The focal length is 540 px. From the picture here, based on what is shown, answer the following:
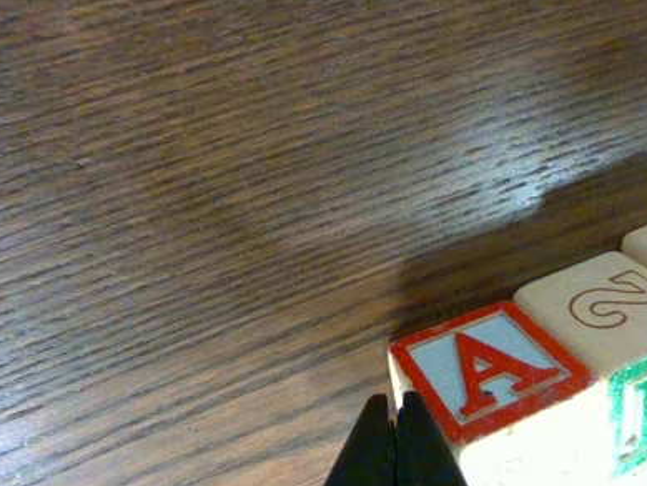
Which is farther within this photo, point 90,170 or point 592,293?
point 592,293

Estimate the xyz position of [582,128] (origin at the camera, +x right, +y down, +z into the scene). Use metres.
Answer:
(0.053, -0.023, 0.103)

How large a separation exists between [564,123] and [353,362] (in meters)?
0.06

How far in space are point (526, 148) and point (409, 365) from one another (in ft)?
0.16

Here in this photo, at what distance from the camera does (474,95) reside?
0.09 m

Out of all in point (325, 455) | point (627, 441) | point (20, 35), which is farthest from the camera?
point (325, 455)

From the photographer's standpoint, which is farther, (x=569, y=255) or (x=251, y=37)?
(x=569, y=255)

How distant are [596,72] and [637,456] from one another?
0.08m

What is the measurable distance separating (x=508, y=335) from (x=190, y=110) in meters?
0.07

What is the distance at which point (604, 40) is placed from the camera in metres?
0.10

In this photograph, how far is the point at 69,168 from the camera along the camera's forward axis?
0.08 metres

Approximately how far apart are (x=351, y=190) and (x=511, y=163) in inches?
1.30

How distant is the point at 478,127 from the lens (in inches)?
3.82

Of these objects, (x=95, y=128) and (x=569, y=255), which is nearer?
(x=95, y=128)

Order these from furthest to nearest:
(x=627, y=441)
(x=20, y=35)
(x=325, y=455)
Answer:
(x=325, y=455), (x=627, y=441), (x=20, y=35)

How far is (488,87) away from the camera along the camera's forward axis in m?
0.09

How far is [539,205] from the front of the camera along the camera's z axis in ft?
0.35

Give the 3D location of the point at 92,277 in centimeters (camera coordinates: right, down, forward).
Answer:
(-3.6, 0.5, 9.1)

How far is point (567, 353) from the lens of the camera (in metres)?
0.10

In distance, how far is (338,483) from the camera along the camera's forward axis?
0.213 feet

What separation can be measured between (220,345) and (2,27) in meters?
0.06

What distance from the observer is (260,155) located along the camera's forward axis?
0.09m

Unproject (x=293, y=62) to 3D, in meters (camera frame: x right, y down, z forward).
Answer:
(-0.004, -0.028, 0.085)
